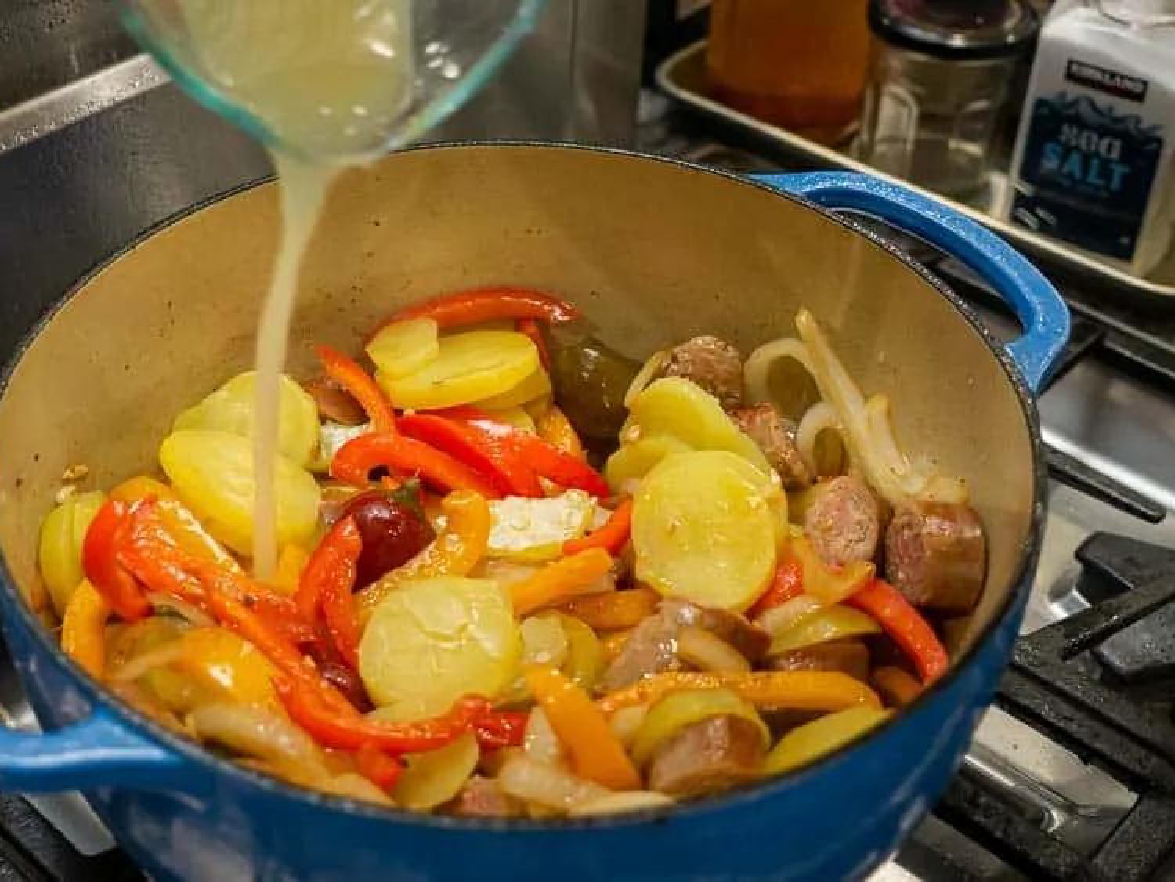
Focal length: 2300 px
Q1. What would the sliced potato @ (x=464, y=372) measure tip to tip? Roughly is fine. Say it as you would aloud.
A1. Two inches.

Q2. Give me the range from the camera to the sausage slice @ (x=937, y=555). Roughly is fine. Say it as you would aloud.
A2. Twenty-four inches.

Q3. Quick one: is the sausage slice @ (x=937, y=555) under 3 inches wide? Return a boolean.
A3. True

